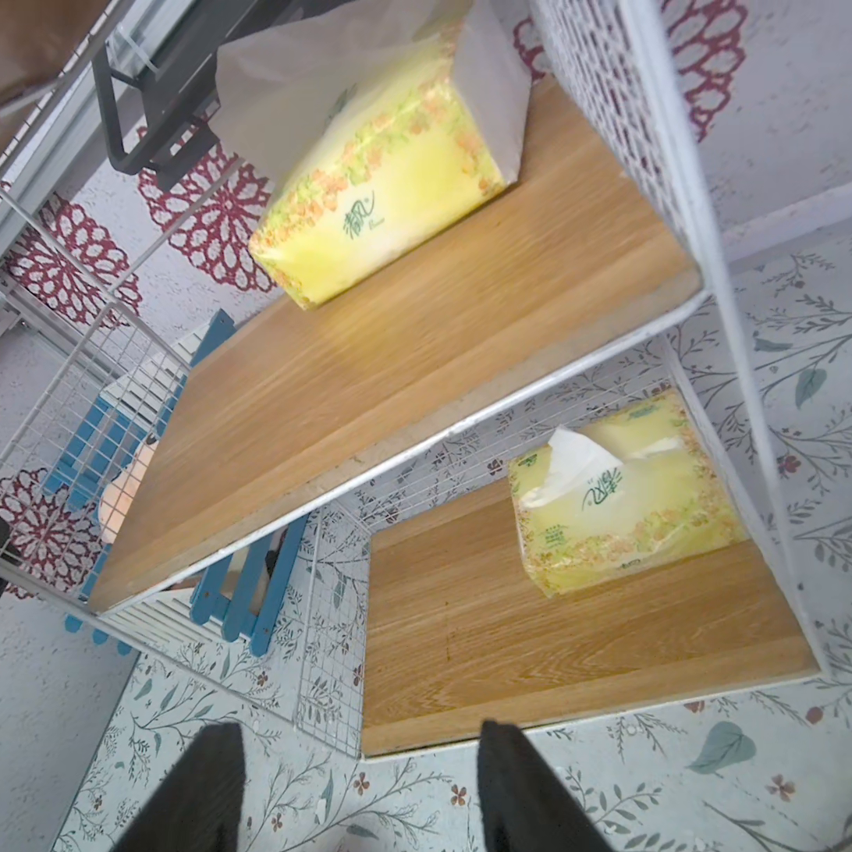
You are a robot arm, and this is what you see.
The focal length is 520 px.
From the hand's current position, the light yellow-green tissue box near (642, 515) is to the right.
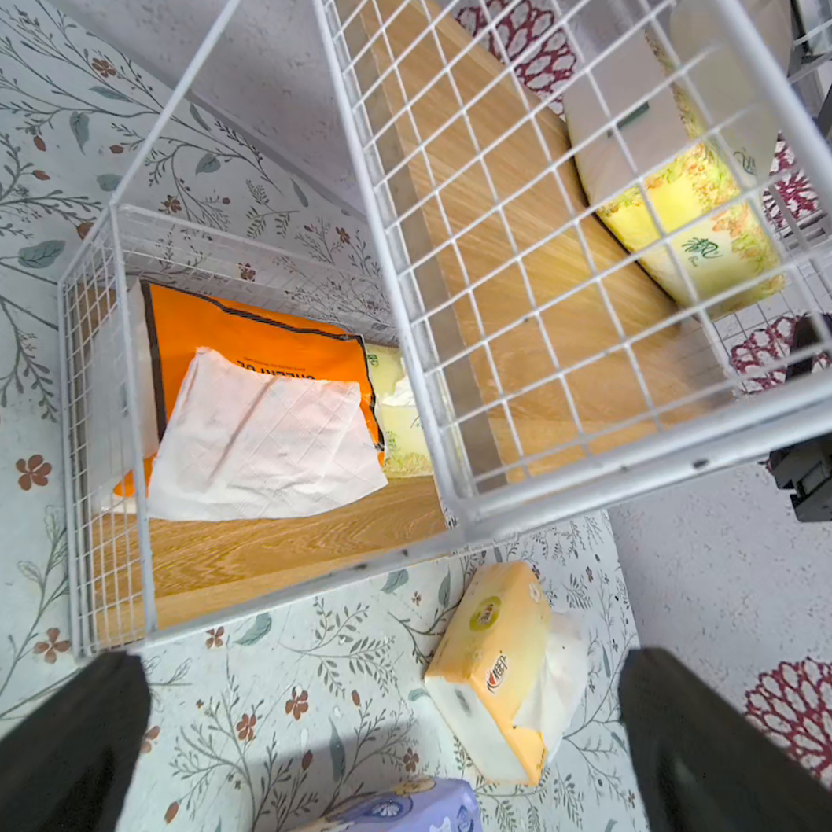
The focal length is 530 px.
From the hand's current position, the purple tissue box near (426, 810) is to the right.
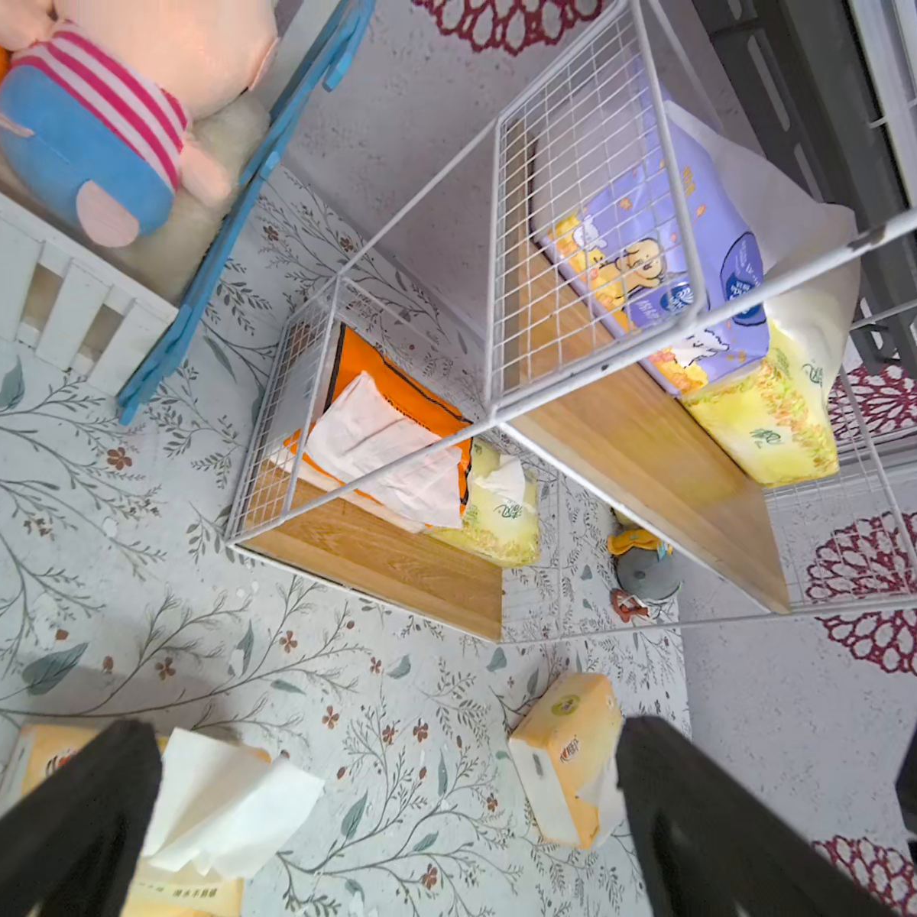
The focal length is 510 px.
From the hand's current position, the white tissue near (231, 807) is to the left.
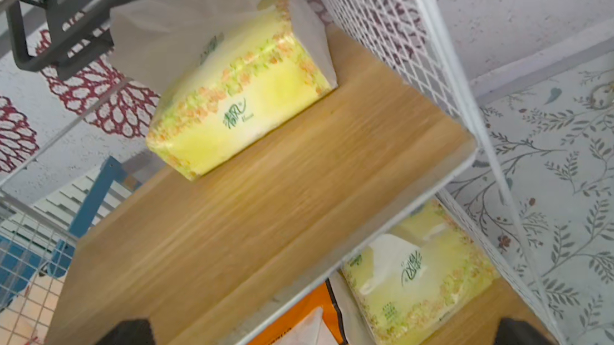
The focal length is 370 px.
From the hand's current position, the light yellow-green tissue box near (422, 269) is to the right.
